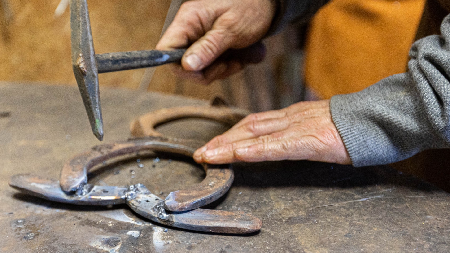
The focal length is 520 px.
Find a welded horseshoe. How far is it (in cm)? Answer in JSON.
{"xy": [140, 204], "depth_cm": 47.3}
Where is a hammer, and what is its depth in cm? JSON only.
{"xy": [116, 60], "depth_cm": 50.3}
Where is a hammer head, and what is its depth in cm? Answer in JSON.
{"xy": [85, 57], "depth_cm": 46.2}
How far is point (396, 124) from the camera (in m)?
0.476
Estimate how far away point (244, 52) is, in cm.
69.4
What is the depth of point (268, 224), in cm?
45.7
